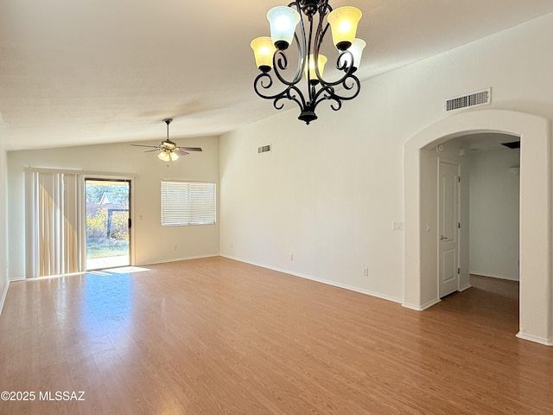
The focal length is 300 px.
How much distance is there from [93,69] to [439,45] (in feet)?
12.5

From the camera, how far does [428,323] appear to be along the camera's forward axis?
3.71 metres

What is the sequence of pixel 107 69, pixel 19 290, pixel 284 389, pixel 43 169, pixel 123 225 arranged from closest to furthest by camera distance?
1. pixel 284 389
2. pixel 107 69
3. pixel 19 290
4. pixel 43 169
5. pixel 123 225

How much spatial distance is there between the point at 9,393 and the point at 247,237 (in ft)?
18.5

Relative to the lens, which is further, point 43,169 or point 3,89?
point 43,169

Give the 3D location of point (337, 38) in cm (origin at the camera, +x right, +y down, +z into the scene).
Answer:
(41, -114, 205)

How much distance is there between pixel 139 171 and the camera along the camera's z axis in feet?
24.7

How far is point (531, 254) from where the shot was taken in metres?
3.22

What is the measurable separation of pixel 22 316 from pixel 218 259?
4538 millimetres

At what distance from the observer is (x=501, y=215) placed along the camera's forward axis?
242 inches

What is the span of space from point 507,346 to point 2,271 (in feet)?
22.3

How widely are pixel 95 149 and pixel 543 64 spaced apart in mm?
7836

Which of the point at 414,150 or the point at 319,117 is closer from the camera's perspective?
the point at 414,150

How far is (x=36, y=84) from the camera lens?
2836 millimetres

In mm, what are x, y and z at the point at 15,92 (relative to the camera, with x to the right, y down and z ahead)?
(-2514, -1101, 2926)

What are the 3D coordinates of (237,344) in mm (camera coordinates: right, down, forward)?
(-413, 1440, 3199)

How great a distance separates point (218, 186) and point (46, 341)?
6045 mm

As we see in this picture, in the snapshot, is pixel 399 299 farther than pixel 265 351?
Yes

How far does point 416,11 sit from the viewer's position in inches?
109

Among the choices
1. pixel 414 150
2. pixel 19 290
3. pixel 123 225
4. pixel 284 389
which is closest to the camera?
pixel 284 389

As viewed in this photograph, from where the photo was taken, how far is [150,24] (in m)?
2.30

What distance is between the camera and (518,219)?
5.87 m

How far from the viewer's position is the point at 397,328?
11.7 feet
